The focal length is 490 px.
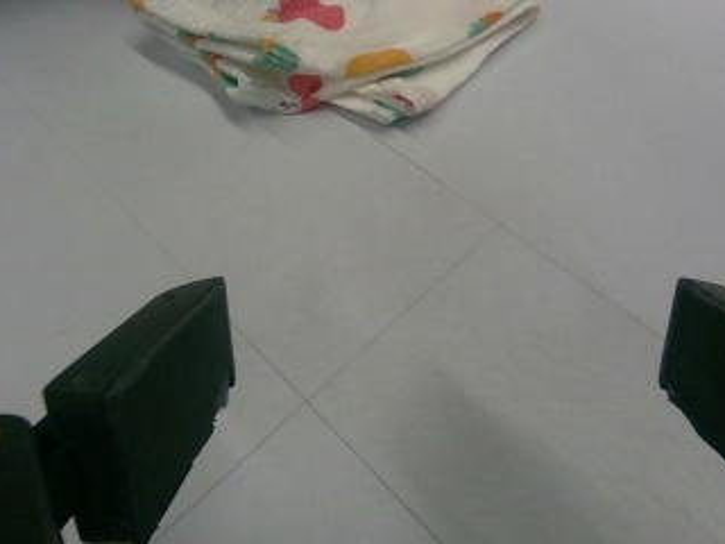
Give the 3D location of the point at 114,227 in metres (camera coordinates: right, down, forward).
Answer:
(-0.089, -0.016, 0.185)

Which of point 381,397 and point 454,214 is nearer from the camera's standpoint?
point 381,397

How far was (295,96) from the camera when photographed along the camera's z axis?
206 mm

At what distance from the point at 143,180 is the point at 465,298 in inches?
5.15

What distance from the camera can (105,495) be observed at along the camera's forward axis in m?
0.064

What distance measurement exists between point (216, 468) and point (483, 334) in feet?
0.287

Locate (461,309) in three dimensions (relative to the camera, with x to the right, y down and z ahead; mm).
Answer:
(33, 12, 161)

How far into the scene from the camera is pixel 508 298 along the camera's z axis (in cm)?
16.2

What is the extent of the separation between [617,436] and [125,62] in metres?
0.254

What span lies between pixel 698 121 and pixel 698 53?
0.052 m

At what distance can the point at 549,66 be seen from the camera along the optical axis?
0.738ft

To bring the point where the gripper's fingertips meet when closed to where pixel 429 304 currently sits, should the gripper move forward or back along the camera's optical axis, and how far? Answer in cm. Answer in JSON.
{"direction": "forward", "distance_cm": 5.1}

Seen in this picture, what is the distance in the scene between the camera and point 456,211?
7.15 inches

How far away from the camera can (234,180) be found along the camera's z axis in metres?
0.194

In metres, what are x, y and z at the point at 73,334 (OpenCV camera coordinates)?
(-0.091, 0.020, 0.163)

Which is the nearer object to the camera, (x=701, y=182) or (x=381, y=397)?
(x=381, y=397)

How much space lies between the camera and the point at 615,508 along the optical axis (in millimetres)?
127

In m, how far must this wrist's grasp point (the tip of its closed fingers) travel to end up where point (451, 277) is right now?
0.057

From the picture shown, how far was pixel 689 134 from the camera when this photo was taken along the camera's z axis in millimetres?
199

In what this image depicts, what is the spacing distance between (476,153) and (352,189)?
0.175ft

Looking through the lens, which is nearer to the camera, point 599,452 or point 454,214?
point 599,452

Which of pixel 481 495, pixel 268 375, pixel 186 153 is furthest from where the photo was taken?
pixel 186 153

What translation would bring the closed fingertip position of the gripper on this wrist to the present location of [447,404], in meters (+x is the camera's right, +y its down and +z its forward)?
(0.008, 0.033, 0.033)

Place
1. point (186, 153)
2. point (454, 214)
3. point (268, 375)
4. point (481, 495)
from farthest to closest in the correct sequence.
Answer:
point (186, 153) → point (454, 214) → point (268, 375) → point (481, 495)

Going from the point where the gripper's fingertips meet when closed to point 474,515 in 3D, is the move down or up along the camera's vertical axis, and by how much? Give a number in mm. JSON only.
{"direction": "down", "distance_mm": 58}

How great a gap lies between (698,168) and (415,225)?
0.120 m

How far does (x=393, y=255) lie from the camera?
0.173 meters
